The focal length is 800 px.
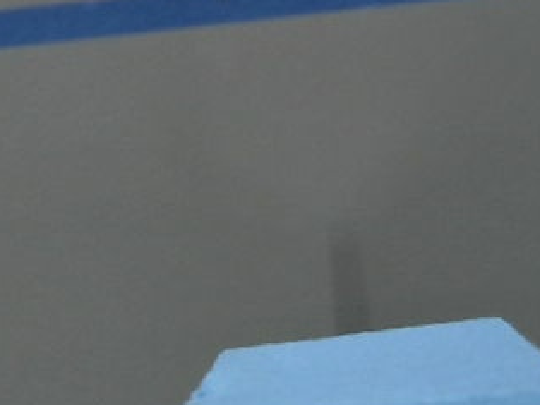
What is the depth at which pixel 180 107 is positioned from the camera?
8.22 inches

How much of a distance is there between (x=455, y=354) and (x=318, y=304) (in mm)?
66

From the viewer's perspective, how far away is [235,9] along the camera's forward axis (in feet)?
0.685

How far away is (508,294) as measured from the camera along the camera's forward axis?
0.206m

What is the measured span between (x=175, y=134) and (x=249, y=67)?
2.6 cm

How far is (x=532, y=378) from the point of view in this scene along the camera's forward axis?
12.7 centimetres

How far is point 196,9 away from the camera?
0.686 feet

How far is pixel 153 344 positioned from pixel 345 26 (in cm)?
9.6

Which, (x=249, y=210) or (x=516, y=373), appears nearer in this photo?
(x=516, y=373)

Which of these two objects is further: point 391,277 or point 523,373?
point 391,277

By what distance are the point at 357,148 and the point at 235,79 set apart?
3.7cm

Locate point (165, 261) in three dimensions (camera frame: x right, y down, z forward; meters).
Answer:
(-0.027, 0.015, 0.208)

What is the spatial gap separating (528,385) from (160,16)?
0.135 m

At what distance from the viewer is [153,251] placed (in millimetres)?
208

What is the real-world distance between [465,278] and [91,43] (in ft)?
0.377

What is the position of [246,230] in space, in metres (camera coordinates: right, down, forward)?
(-0.006, 0.007, 0.208)

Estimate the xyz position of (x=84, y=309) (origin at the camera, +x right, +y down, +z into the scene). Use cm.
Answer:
(-4.7, 2.7, 20.8)

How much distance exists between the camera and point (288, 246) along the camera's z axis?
20.7 cm

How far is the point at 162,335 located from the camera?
208 millimetres

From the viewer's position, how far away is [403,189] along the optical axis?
0.678 feet

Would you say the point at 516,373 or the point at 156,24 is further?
the point at 156,24
